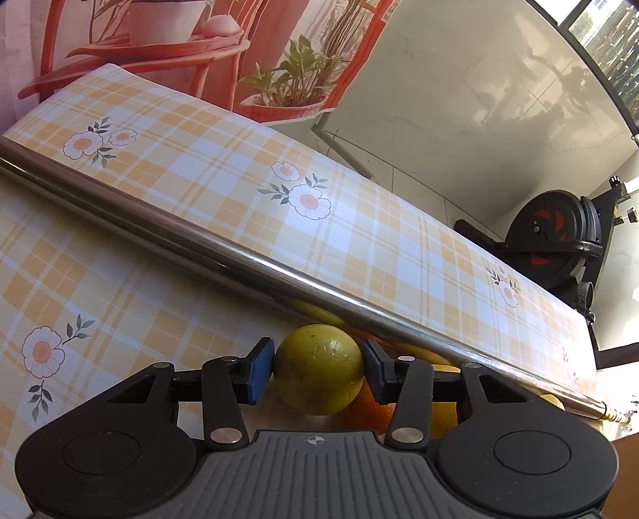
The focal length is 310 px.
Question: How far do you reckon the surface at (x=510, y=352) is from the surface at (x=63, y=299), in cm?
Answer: 39.4

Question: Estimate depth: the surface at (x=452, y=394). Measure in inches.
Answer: 3.5

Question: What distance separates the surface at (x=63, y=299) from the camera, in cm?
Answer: 13.6

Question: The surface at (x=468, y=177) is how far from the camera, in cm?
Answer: 125.6

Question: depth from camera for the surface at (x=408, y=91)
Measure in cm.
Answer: 102.2

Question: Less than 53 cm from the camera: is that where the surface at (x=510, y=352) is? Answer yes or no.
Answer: Yes

